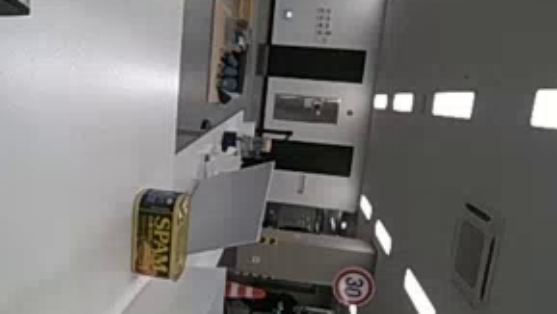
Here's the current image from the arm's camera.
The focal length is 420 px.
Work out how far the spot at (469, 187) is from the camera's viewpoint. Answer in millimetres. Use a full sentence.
Along the camera's viewing axis, the spot at (469, 187) is 4447 millimetres out.
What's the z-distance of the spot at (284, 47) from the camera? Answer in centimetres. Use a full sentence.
From the viewpoint of this photo, the spot at (284, 47) is 1043 centimetres away.
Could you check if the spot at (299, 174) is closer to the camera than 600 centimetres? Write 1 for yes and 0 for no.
0
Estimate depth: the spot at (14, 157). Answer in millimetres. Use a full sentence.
The camera sees the spot at (14, 157) at a depth of 247 millimetres.
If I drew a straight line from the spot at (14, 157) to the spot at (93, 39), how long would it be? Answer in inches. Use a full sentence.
Measured point to point, the spot at (14, 157) and the spot at (93, 39) are 5 inches apart.
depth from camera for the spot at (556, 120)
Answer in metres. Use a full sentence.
The spot at (556, 120) lies at roughly 3.13 metres from the camera.
